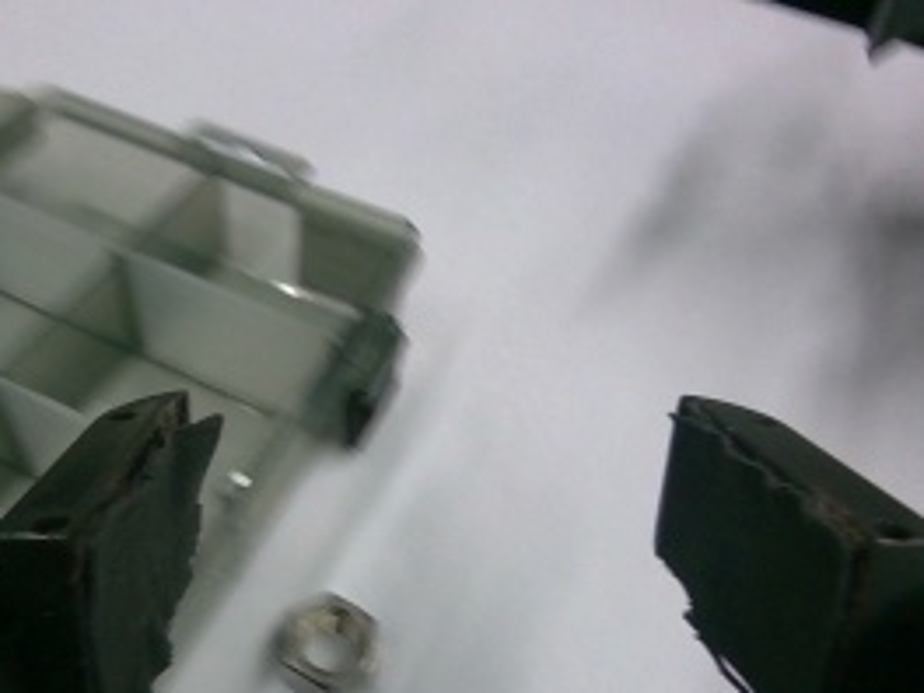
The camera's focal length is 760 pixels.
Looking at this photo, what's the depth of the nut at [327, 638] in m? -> 0.176
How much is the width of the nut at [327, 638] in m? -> 0.023
